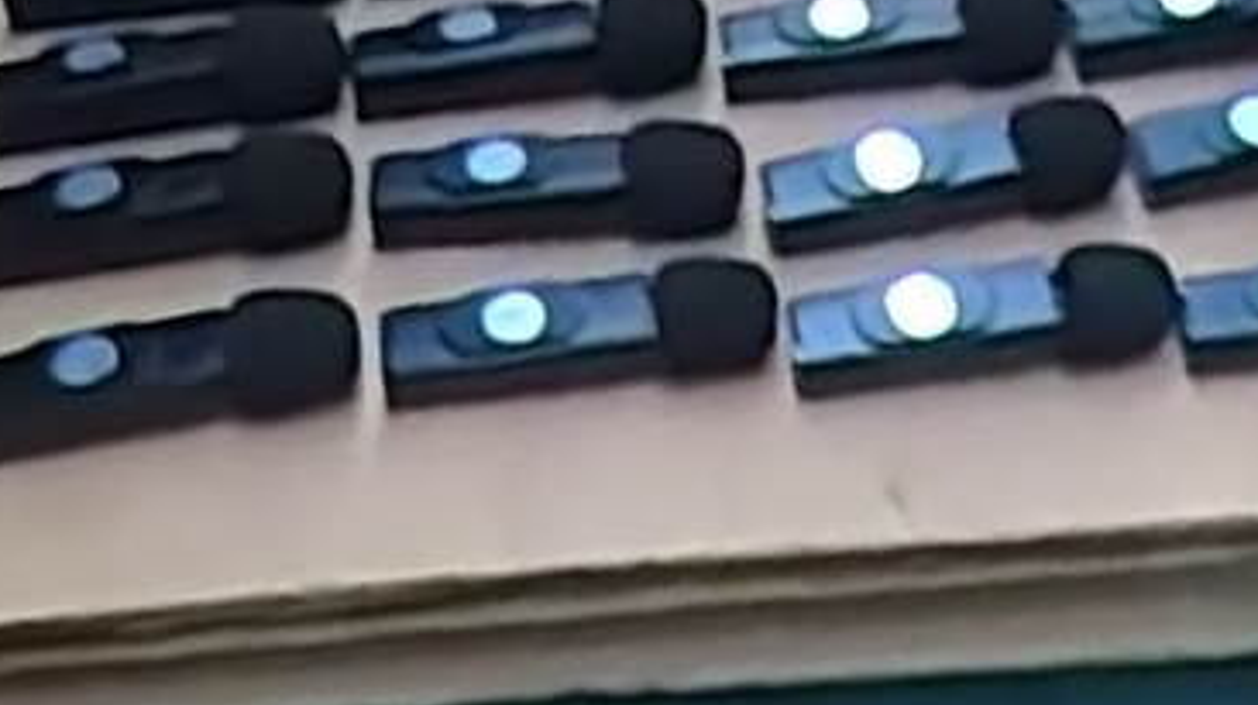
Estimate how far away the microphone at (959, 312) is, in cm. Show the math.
Edge pixels: (789, 342), (1176, 297)
Actual size across the view ≈ 6.5 cm
Size in the image = √((1176 − 789)² + (342 − 297)²) = 390 px
Focal length ≈ 2410 px
Distance from the camera = focal length × actual size ÷ size in the image = 2410 × 6.5 ÷ 390 = 40.2 cm
